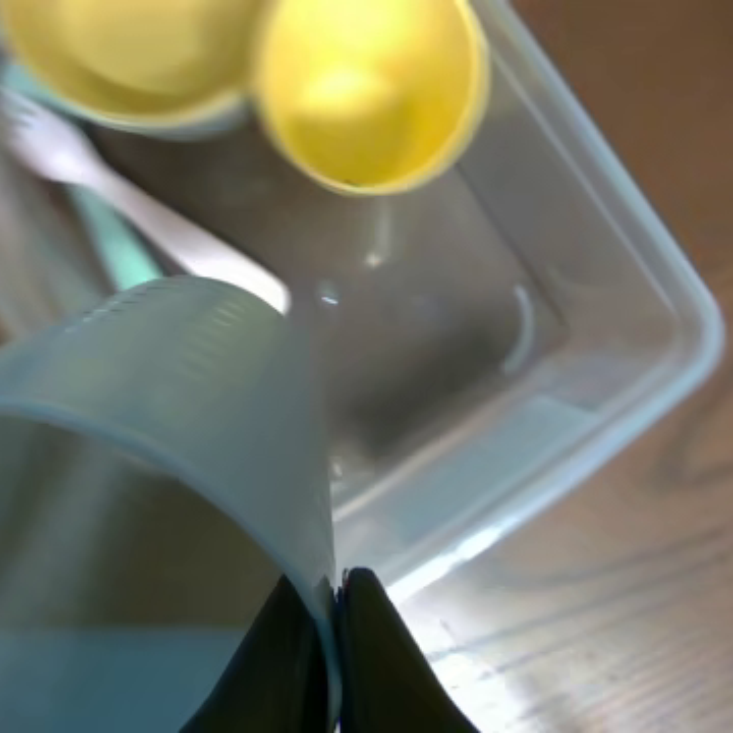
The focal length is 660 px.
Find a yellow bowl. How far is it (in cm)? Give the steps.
Location: (371, 68)
Edges: (255, 97), (485, 97)
Span in the image = 485 − 255 = 230 px
Physical span ≈ 7.5 cm
Depth = focal length × physical span ÷ span in the image = 660 × 7.5 ÷ 230 = 21.5 cm
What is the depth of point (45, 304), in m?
0.30
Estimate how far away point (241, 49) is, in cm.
25.1
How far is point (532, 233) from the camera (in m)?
0.30
